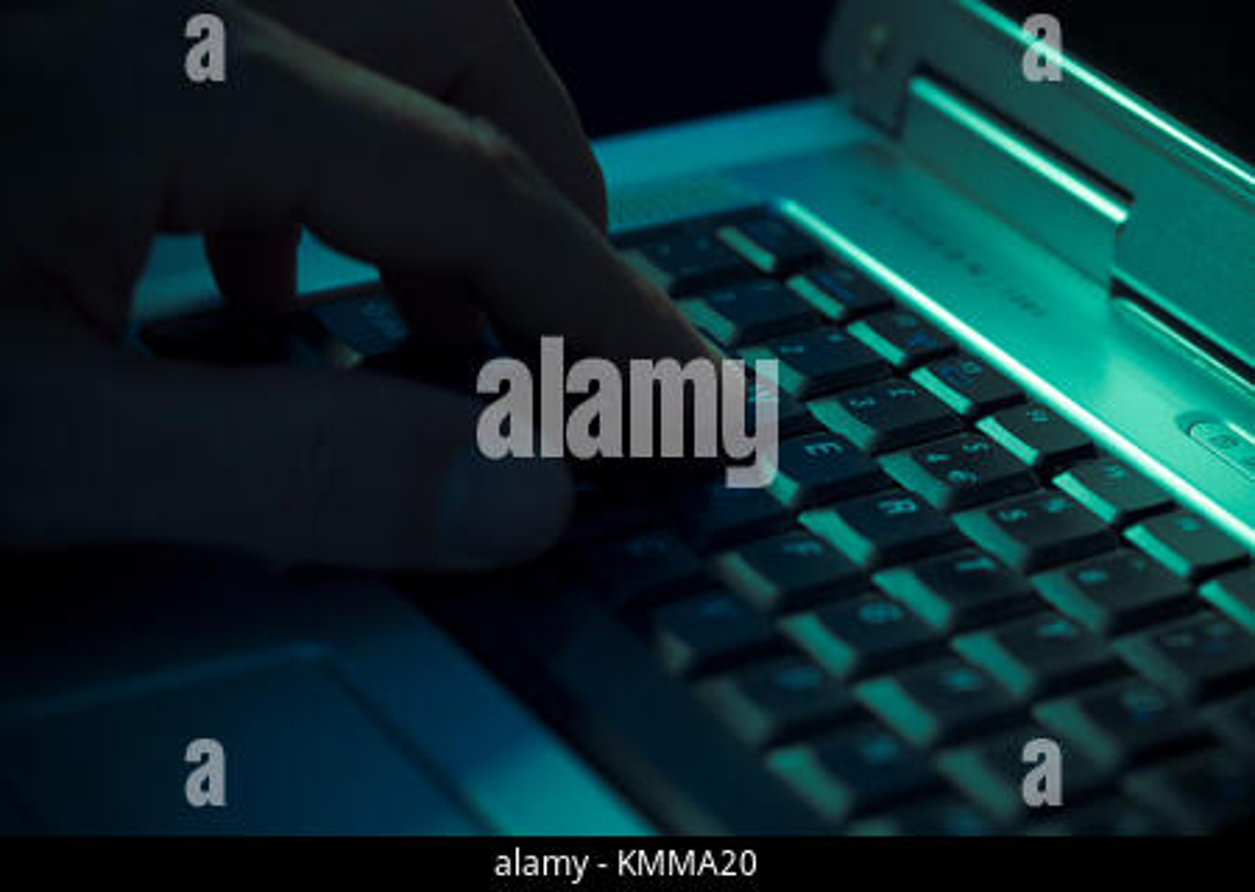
Which of the laptop screen hinge and the keyboard key at x=854, y=770 is at the greater distance from the camera? The laptop screen hinge
how long is the thing, the keyboard key at x=854, y=770
Use millimeters. 18 millimetres
